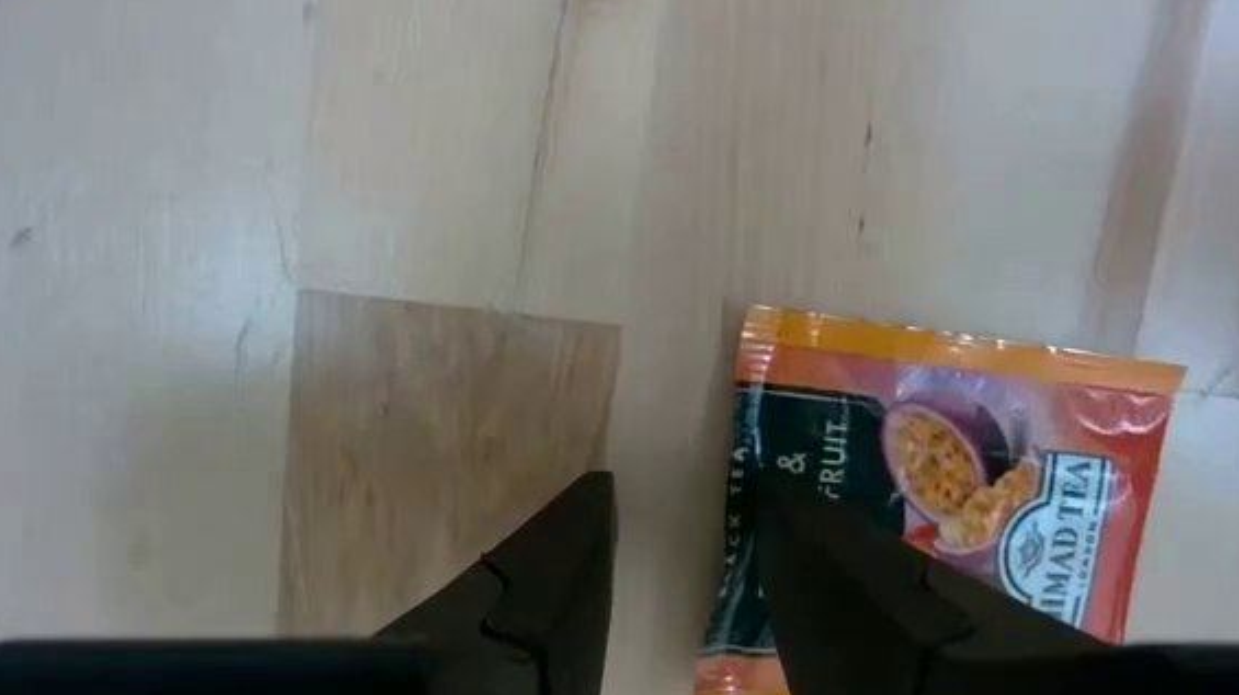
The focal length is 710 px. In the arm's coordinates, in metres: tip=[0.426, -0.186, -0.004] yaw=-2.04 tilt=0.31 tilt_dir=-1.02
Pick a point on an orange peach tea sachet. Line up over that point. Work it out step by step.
Orange peach tea sachet: pixel (976, 437)
Where the gripper would land: (688, 505)
Gap right in the picture ≈ 0.046 m
Gap up in the picture ≈ 0.010 m
Picture right, in the arm's axes = (cos(yaw), sin(yaw)) = (cos(-2.04), sin(-2.04)) = (-0.452, -0.892)
Picture up, in the arm's axes = (-sin(yaw), cos(yaw)) = (0.892, -0.452)
Move = gap right · picture right + gap up · picture up = 0.046 · (-0.452, -0.892) + 0.010 · (0.892, -0.452) = (-0.012, -0.046) m
New position = tip + move = (0.426, -0.186) + (-0.012, -0.046) = (0.414, -0.232) m
Distance to move = √((-0.012)² + (-0.046)²) = 0.048 m
Lined up to begin with (within 0.02 m)? 0.048 ≥ 0.02, so no
